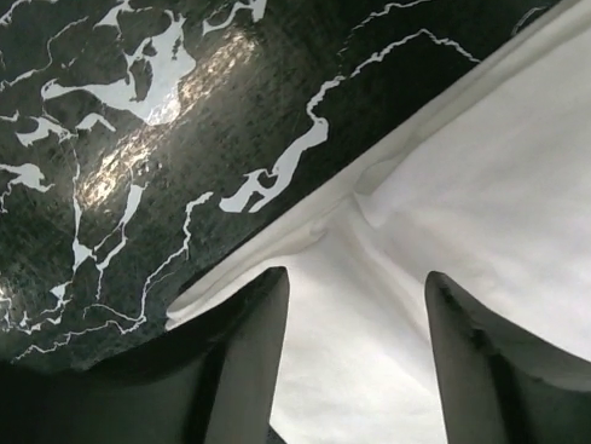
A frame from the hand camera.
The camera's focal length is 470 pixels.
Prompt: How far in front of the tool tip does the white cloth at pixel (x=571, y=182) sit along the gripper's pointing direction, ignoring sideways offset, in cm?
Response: 4.9

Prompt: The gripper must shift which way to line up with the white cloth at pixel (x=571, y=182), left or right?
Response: right

